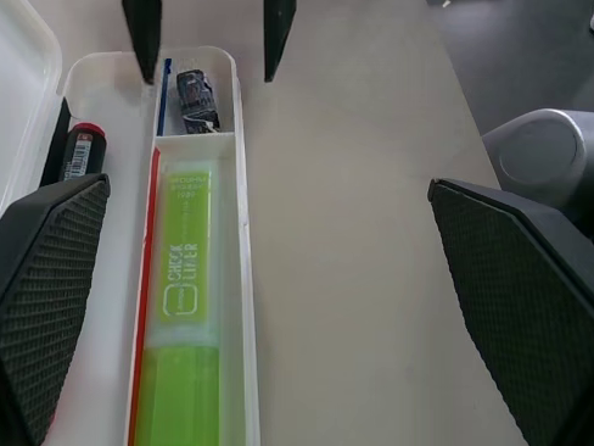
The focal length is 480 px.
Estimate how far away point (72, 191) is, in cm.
8.5
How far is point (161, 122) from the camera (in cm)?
23.9
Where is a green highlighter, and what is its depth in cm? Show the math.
Location: (180, 360)
Opposite edges: (149, 305), (218, 305)
Size in the image = 218 - 149 = 69 px
Physical size ≈ 2.6 cm
Distance = focal length * physical size / size in the image = 480 * 2.6 / 69 = 18.1 cm
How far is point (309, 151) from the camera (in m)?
0.256
